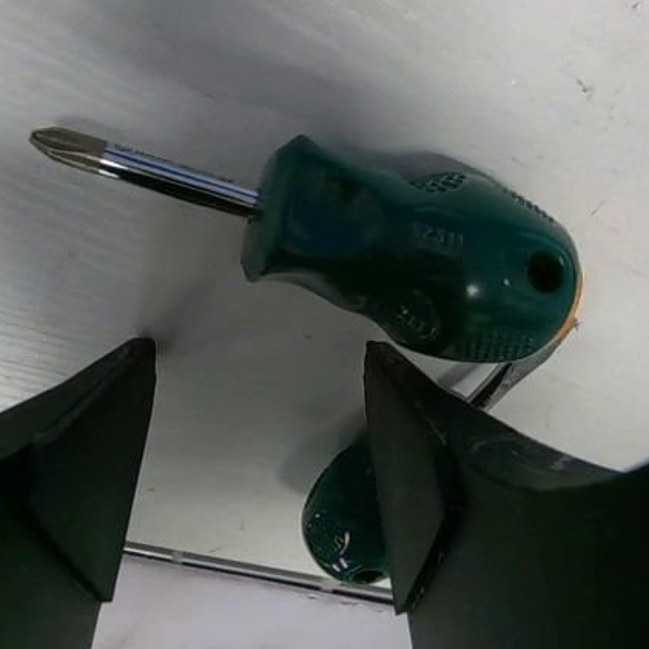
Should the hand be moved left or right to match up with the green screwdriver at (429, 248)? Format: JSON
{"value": "right"}

